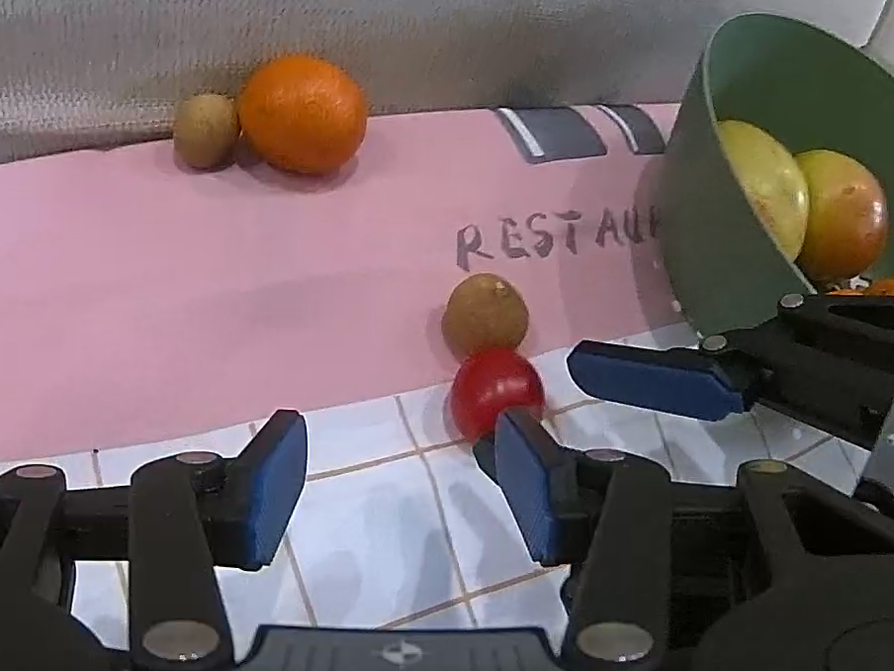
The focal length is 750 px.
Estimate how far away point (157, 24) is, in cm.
23.3
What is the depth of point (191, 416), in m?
0.20
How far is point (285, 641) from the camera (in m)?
0.06
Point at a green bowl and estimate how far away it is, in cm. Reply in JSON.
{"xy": [789, 78], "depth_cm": 30.9}
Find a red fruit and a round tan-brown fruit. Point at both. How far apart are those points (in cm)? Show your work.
Red fruit: pixel (492, 382), depth ≈ 20.0 cm
Round tan-brown fruit: pixel (487, 315), depth ≈ 21.6 cm
Offset in the image plane ≈ 1.7 cm
Depth offset = 21.6 − 20.0 = 1.6 cm
Total distance = √(offset in the image plane² + depth offset²) = √(1.7² + 1.6²) = 2.3 cm
